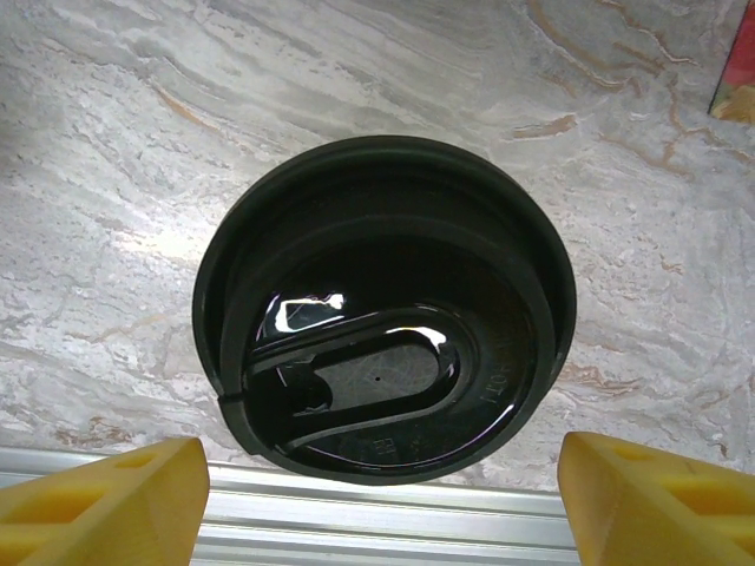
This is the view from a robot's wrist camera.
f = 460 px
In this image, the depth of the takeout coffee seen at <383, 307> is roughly 8.9 centimeters.
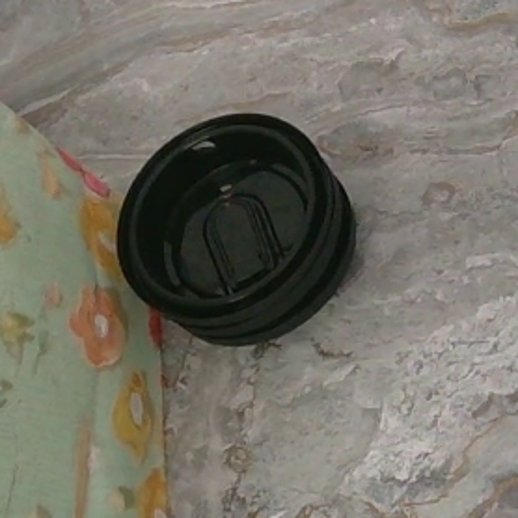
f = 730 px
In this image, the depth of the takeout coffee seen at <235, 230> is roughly 29.9 centimeters.
